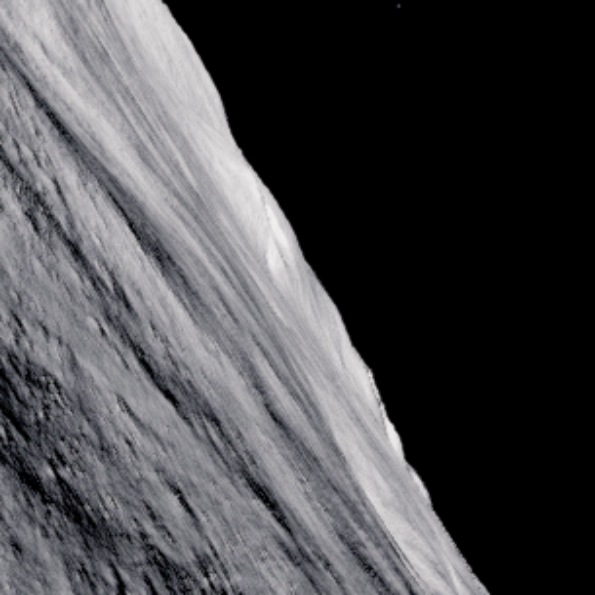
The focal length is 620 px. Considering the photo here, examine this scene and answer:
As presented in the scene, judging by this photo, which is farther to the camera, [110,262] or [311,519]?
[311,519]

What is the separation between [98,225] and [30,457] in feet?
80.5

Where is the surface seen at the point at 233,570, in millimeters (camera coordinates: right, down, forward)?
(-2070, 9349, 21781)

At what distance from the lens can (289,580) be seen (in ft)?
89.0

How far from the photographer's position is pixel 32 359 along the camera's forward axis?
19.1m

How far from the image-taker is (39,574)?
12659 mm

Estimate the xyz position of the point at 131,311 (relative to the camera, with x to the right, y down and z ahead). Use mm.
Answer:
(-8215, 712, 33096)

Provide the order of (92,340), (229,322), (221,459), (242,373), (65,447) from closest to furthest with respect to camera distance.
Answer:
1. (65,447)
2. (92,340)
3. (221,459)
4. (242,373)
5. (229,322)

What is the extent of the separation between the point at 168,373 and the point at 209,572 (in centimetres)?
1367

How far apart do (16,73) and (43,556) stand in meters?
39.9

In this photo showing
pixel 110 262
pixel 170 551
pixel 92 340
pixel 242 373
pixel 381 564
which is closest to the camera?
pixel 170 551

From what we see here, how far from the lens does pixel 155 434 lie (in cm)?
2415

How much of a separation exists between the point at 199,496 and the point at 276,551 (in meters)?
6.47

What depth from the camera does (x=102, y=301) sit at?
2949cm

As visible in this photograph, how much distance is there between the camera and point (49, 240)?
2787 cm

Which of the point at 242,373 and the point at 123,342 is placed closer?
the point at 123,342

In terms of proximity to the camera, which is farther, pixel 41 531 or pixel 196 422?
pixel 196 422

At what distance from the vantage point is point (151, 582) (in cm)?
1623

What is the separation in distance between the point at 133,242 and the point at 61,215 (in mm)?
12649

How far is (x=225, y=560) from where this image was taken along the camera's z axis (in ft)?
71.4

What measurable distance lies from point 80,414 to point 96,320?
8066 millimetres

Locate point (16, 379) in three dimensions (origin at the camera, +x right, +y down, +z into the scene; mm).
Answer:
(-7210, 2153, 17381)

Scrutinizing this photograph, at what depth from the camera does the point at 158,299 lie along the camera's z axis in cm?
4107
